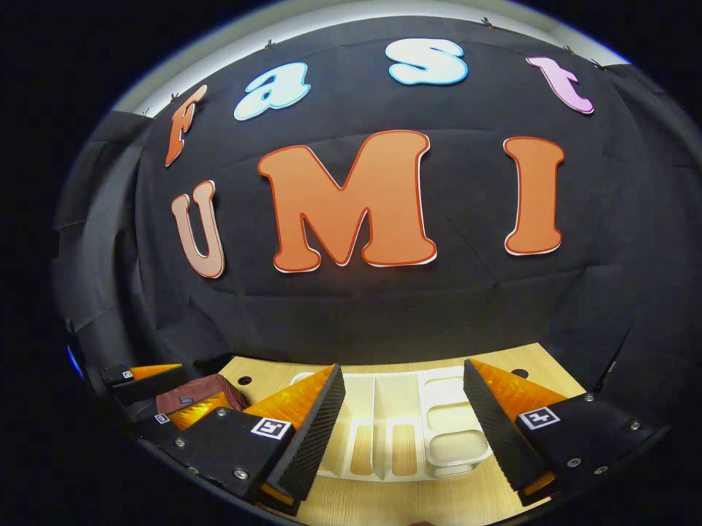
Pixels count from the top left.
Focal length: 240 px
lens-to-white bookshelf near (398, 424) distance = 39.3 cm
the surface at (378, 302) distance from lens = 53.1 cm
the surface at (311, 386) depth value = 11.7 cm
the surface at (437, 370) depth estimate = 36.2 cm
